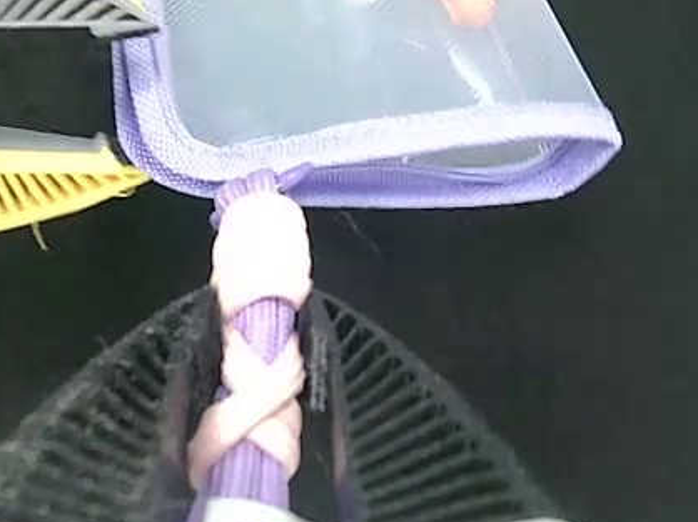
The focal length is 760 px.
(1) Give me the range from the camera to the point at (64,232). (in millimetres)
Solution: 286 millimeters from the camera.
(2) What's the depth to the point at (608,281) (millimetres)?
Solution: The depth is 353 millimeters.
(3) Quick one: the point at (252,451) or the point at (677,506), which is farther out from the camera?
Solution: Farther: the point at (677,506)
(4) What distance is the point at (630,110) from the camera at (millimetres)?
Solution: It's roughly 353 millimeters from the lens.
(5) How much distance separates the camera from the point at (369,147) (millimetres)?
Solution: I'd say 199 millimeters.
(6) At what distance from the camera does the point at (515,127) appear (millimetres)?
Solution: It's about 193 millimeters away.
